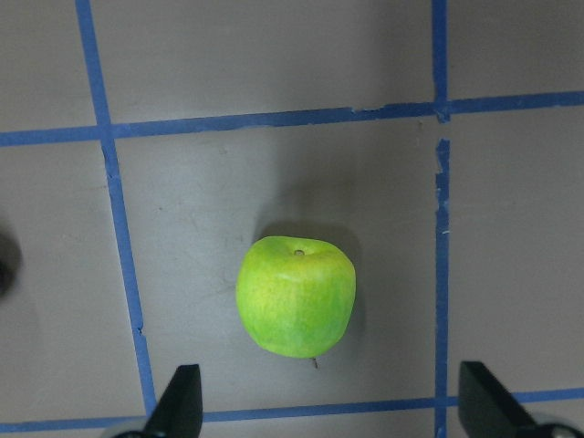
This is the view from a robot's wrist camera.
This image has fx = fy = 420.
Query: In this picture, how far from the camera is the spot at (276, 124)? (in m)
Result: The spot at (276, 124) has a depth from the camera of 0.266 m.
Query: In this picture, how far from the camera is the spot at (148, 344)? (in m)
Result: The spot at (148, 344) has a depth from the camera of 0.302 m.
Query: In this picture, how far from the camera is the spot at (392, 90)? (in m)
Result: The spot at (392, 90) has a depth from the camera of 0.261 m.
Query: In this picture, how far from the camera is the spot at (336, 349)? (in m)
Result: The spot at (336, 349) has a depth from the camera of 0.304 m.
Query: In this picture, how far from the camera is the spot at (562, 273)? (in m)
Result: The spot at (562, 273) has a depth from the camera of 0.289 m.
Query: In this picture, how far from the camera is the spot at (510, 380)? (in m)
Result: The spot at (510, 380) has a depth from the camera of 0.310 m.
